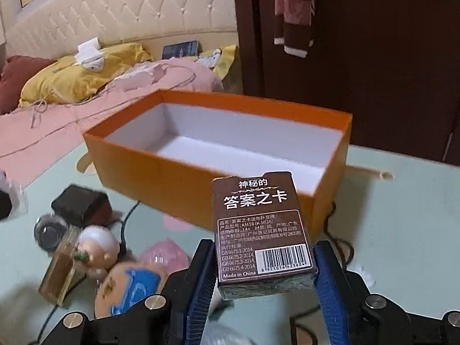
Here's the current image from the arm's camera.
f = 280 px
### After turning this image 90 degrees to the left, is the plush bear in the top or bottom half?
Bottom.

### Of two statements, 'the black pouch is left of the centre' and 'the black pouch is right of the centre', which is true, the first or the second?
The first.

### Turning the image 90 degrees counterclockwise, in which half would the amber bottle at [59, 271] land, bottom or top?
Bottom.

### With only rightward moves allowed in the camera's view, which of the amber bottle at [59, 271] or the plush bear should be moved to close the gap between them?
The amber bottle.

